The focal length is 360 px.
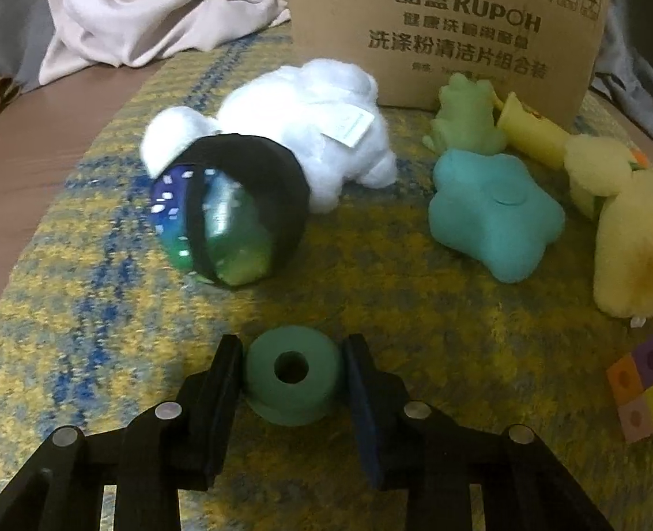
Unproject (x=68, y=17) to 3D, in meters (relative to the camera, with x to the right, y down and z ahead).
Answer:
(-0.354, -0.352, 0.306)

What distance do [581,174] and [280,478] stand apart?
0.615 ft

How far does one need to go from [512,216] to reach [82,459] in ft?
0.57

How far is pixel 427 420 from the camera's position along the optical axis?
7.4cm

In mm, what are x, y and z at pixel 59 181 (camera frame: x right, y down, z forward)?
(-200, -62, 207)

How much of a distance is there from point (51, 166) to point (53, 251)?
120mm

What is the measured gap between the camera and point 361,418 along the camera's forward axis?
0.09m

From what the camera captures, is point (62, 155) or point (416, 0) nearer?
point (416, 0)

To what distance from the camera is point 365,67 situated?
0.703ft

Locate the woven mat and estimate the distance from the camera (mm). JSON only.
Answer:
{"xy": [65, 325], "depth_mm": 133}

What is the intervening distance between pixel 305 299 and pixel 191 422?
0.08 metres

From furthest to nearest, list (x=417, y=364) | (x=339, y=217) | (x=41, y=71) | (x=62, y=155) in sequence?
(x=41, y=71), (x=62, y=155), (x=339, y=217), (x=417, y=364)

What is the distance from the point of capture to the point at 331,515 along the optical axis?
9.6 centimetres

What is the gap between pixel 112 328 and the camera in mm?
134

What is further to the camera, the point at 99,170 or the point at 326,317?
the point at 99,170

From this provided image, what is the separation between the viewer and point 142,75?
1.055 feet

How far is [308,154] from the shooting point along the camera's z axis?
0.15 m

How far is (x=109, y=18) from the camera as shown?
269 mm
